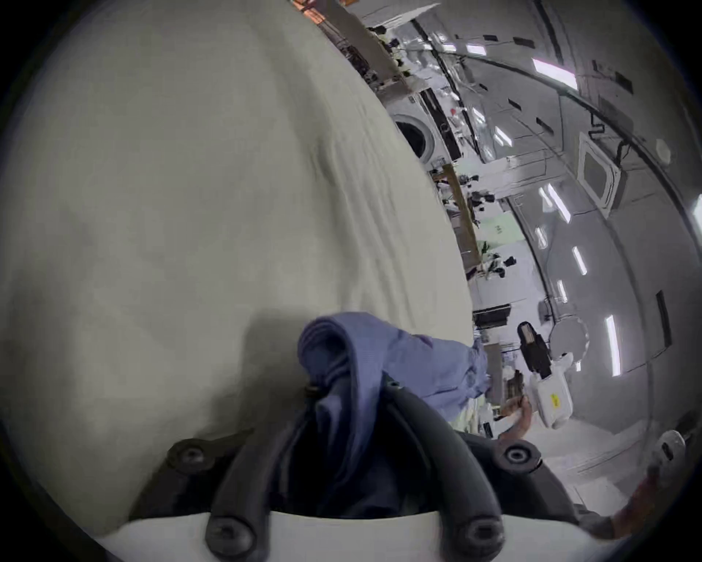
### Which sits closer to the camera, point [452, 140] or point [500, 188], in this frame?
point [452, 140]

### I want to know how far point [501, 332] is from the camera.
20 ft

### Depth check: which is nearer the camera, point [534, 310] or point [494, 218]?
point [494, 218]

